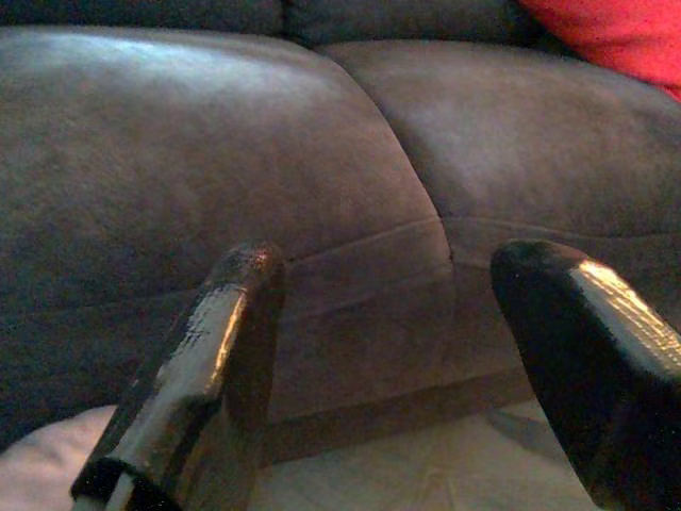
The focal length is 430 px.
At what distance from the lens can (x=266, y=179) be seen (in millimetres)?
279

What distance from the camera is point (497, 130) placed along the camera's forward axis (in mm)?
396

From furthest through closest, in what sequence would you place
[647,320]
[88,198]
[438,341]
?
[438,341]
[88,198]
[647,320]

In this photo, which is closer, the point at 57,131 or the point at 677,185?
the point at 57,131

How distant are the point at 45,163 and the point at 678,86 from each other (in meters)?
0.660

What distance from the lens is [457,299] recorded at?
31.5cm

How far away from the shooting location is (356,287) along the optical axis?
0.284m

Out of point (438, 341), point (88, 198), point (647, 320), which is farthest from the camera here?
point (438, 341)

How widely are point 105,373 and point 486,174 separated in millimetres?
307

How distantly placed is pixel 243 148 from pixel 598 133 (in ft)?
1.110

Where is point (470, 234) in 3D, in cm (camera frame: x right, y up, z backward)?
(10.0, 1.3, -32.5)

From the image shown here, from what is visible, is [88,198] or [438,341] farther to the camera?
[438,341]

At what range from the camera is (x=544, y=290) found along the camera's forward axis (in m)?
0.077

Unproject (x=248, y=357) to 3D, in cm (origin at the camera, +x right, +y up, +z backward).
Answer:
(-1.4, -1.6, -6.7)

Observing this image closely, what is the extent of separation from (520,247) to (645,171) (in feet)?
1.253

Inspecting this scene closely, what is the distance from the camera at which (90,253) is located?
228 millimetres

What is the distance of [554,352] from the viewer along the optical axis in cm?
7.5

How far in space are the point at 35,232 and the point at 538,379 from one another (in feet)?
0.797

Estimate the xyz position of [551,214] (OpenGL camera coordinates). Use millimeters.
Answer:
(170, 30, -342)

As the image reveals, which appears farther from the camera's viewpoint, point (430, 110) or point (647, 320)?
point (430, 110)

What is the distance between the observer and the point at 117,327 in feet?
0.769

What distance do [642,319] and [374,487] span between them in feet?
1.951

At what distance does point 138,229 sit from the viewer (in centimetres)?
23.7
